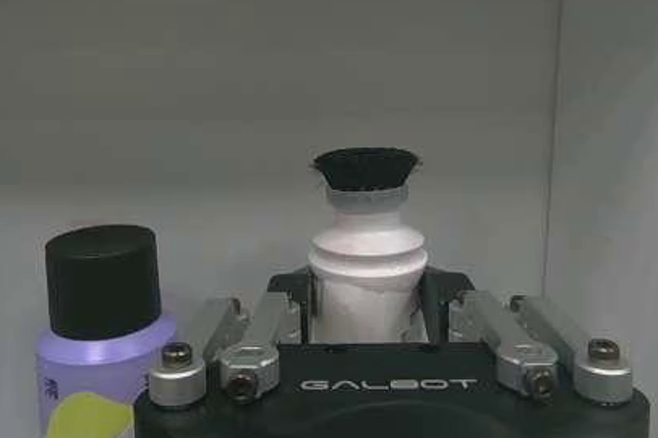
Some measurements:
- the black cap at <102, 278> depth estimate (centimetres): 19.1
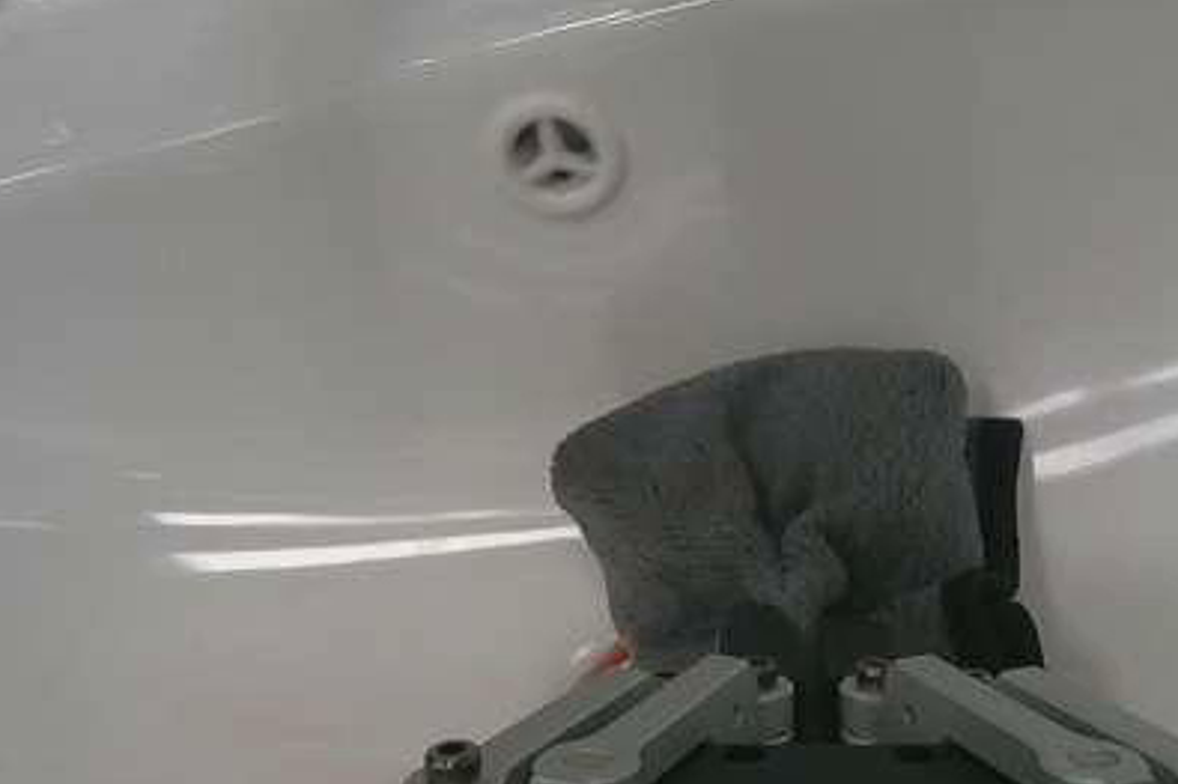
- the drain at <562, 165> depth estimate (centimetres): 23.8
